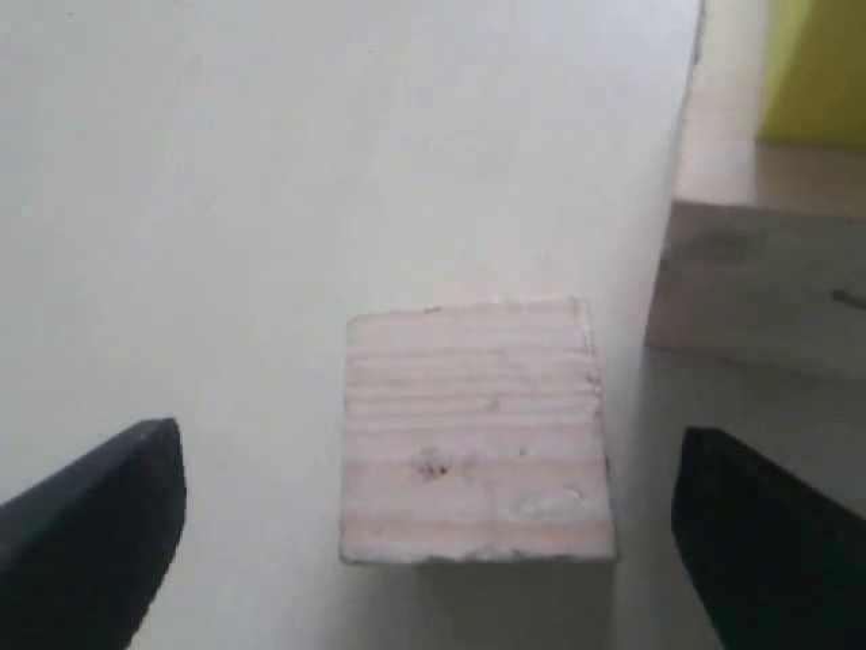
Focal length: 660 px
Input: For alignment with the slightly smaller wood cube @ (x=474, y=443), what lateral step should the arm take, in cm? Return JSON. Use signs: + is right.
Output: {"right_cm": 0.6}
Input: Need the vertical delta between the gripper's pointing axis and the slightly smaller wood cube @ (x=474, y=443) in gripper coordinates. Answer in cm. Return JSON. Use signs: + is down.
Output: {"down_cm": -0.3}
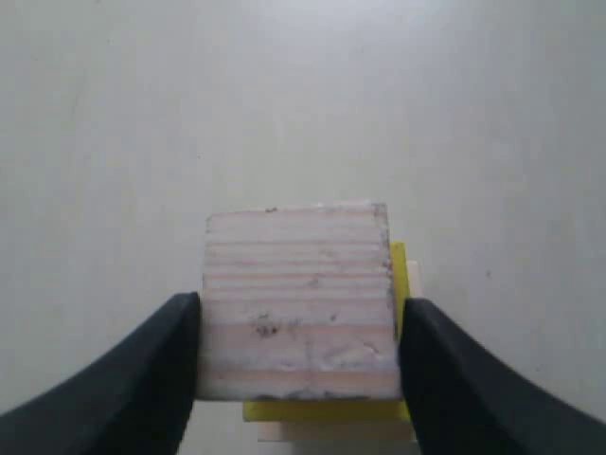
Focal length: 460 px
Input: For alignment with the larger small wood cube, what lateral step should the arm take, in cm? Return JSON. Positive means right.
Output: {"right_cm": -0.2}
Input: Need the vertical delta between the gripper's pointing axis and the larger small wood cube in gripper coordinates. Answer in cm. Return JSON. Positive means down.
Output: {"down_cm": -0.9}
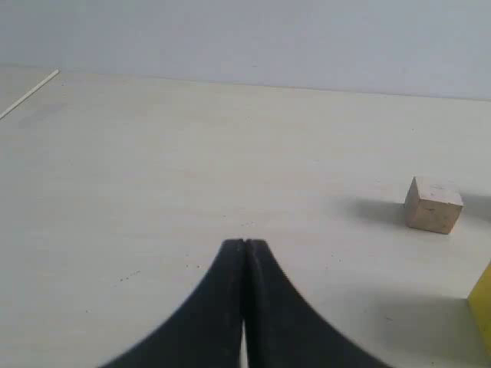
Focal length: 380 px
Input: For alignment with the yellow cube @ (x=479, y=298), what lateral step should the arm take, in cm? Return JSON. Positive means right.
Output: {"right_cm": 18.3}
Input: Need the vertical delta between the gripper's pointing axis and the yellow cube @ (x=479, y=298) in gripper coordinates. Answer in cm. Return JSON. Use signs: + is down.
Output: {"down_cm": 13.0}
